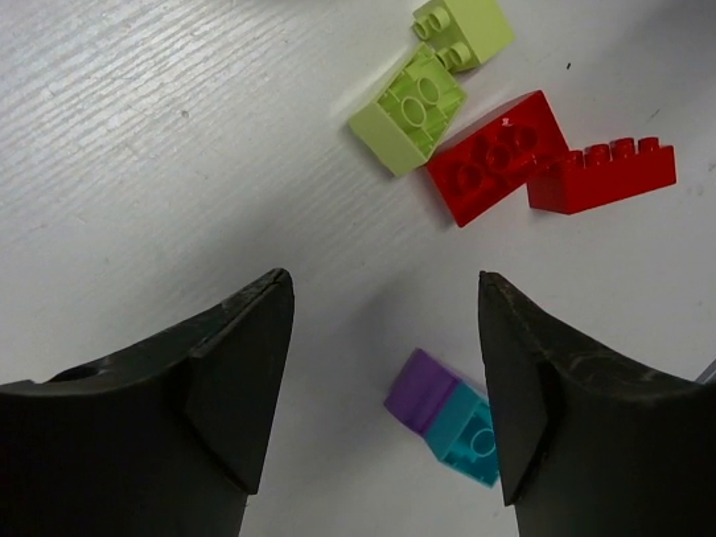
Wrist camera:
If the robot must leave behind whichever item appears nearer the bottom of the photo, which of the lime green lego @ column 463, row 21 or the red studded plastic brick @ column 496, row 160 does it take?
(A) the red studded plastic brick (B) the lime green lego
B
Suppose the image is mirrored across its vertical midline. Is the red studded plastic brick @ column 496, row 160 then right or left of centre?
(A) left (B) right
A
To put the red studded plastic brick @ column 496, row 160 dead centre, is aiming the camera a bit more to the left the correct fix?
(A) no (B) yes
A
